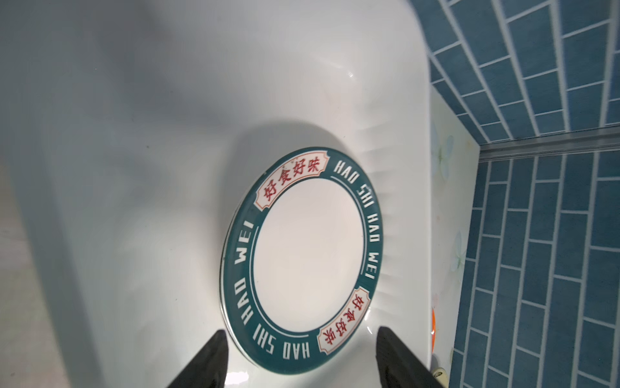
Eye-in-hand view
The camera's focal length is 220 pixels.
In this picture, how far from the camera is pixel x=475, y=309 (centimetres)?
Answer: 53.5 cm
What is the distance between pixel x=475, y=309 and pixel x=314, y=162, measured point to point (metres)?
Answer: 0.610 m
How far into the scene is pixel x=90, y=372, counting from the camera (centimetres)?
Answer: 12.4 cm
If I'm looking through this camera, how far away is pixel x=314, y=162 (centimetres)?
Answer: 18.0 cm
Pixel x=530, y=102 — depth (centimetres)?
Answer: 38.2 cm
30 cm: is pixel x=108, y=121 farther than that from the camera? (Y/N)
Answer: N
